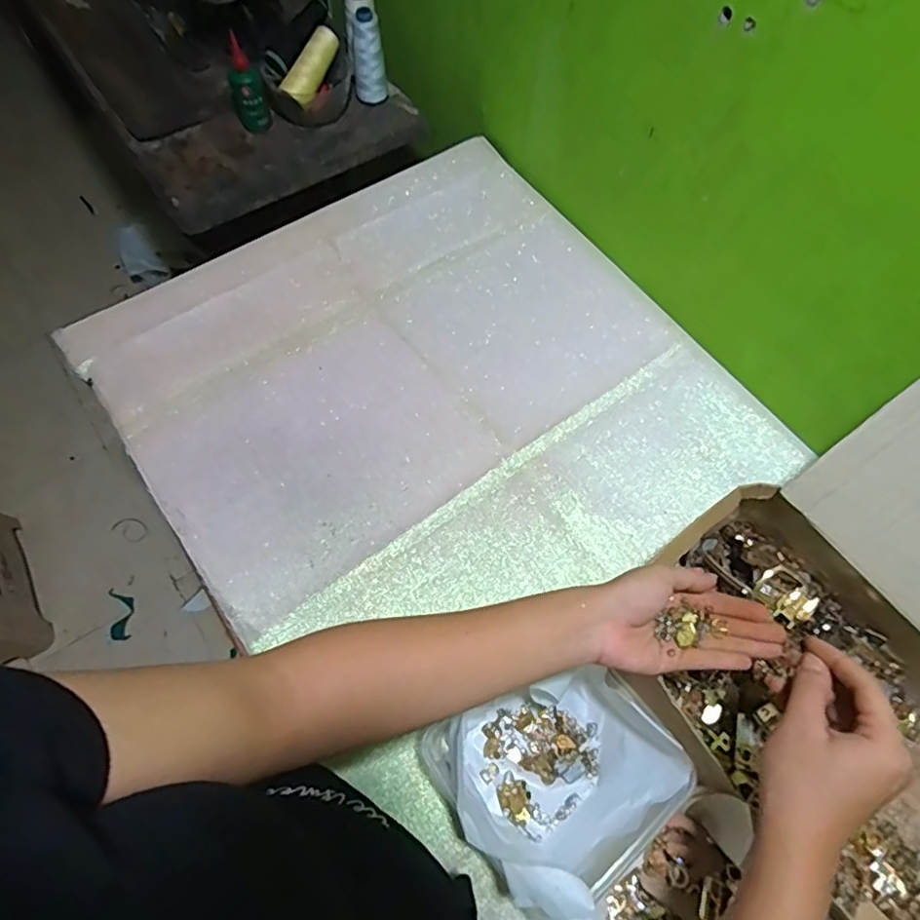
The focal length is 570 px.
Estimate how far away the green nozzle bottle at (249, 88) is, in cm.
77.6
